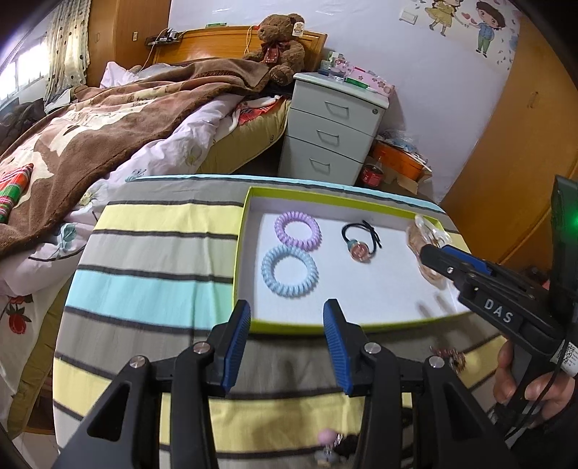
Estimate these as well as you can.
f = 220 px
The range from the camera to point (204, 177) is 28 centimetres.
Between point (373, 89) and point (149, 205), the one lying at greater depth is point (373, 89).
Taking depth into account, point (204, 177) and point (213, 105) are 46 centimetres apart.
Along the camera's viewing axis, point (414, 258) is 26 centimetres out.
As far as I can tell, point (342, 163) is 93 centimetres from the camera.
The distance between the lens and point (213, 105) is 56 centimetres.
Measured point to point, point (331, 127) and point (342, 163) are 18 centimetres apart.
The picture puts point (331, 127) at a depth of 82 centimetres.
